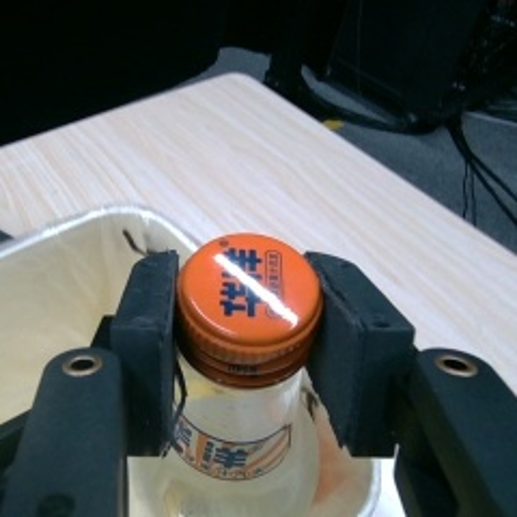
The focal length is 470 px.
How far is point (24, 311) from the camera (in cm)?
21.9
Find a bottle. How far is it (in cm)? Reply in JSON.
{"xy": [227, 451], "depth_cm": 9.7}
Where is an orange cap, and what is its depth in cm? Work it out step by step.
Position in the image: (248, 285)
Edge pixels: (248, 233), (248, 386)
Size in the image = 386 − 233 = 153 px
True size ≈ 3.0 cm
Distance from the camera = focal length × true size / size in the image = 470 × 3.0 / 153 = 9.2 cm
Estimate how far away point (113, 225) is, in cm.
21.8
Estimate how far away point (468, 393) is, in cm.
6.3
